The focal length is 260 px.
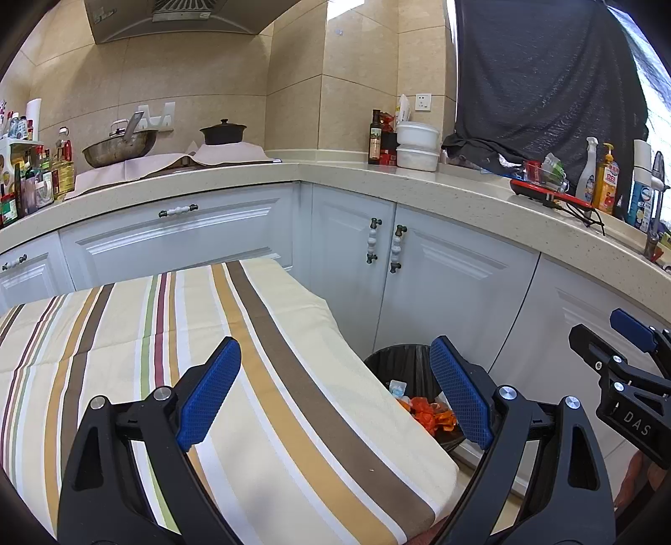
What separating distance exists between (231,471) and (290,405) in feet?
0.297

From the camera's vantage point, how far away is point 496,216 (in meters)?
0.374

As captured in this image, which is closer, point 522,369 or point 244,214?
point 522,369

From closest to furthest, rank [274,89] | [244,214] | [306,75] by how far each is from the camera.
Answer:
[244,214] → [306,75] → [274,89]

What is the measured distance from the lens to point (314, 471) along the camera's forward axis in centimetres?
16.2

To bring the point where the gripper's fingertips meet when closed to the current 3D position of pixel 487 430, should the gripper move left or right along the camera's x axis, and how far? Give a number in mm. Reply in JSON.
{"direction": "right", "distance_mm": 46}

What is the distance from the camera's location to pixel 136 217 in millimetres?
535

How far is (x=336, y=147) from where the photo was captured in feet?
3.131

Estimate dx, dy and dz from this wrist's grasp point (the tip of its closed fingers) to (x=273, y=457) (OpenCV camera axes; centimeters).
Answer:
(-5.2, 12.0, 3.9)

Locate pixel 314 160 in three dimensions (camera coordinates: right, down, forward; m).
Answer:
(-0.084, -0.421, 0.917)

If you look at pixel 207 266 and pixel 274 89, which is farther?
pixel 274 89

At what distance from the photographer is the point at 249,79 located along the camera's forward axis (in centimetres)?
100.7

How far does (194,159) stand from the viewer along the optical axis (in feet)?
2.028

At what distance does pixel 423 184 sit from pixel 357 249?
0.292m

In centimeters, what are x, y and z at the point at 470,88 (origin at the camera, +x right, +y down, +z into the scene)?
(59.6, -81.3, 82.3)

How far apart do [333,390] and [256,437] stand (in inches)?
3.65

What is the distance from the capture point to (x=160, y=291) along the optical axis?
1.247ft

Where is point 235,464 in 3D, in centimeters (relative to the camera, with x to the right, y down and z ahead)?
(-8.3, 15.9, 15.7)

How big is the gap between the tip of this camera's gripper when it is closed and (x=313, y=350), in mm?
177

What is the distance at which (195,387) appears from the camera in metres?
0.073

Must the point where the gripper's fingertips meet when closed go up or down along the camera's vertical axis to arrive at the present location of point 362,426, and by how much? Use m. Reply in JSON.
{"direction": "down", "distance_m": 0.107}

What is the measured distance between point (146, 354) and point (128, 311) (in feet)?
0.423

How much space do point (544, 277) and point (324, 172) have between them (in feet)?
2.020

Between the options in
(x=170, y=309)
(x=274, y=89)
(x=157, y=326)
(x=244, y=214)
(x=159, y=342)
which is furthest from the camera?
(x=274, y=89)

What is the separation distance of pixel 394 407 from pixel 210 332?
24.3 cm

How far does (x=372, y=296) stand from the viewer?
28.33 inches

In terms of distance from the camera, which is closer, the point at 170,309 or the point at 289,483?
the point at 289,483
